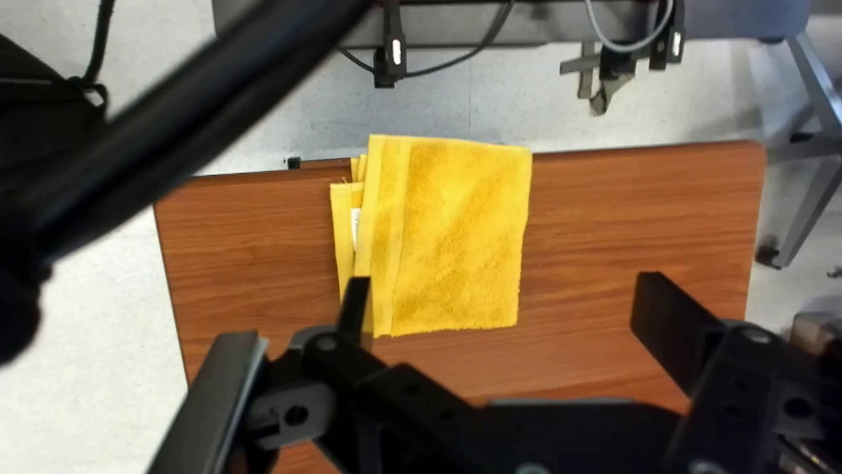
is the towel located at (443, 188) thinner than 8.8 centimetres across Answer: No
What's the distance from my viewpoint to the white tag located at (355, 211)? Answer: 40.9 centimetres
